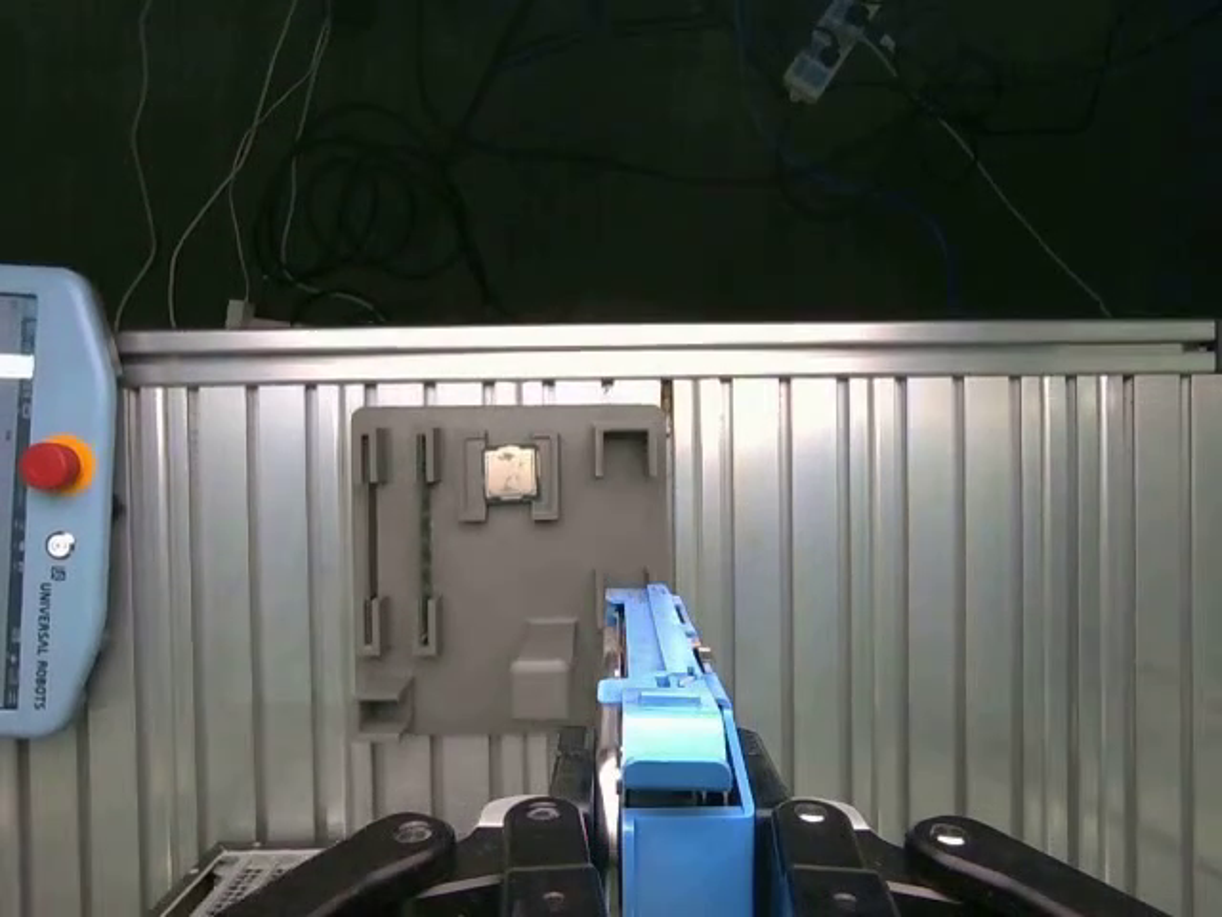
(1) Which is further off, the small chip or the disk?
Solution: the small chip
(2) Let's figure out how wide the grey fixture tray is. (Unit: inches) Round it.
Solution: about 8 inches
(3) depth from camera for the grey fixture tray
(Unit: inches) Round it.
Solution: about 20 inches
